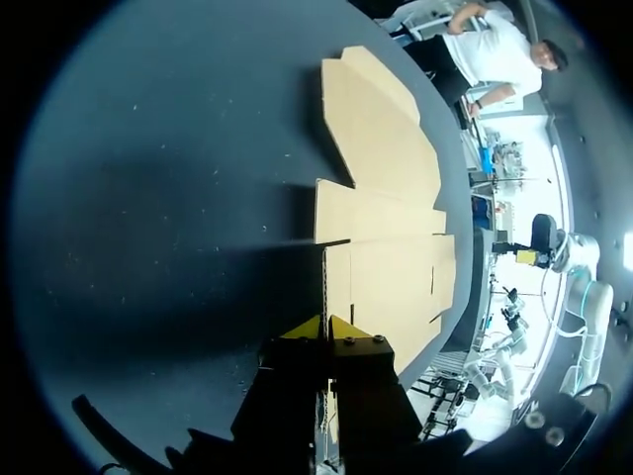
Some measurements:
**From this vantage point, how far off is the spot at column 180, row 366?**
Approx. 7.6 cm.

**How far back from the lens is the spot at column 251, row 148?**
Approx. 10.5 cm.

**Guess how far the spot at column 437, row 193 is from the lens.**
Approx. 28.0 cm.

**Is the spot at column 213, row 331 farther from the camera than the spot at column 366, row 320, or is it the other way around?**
The spot at column 366, row 320.

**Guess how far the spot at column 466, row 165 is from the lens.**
Approx. 56.3 cm.

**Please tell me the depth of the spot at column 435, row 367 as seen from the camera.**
Approx. 151.8 cm.

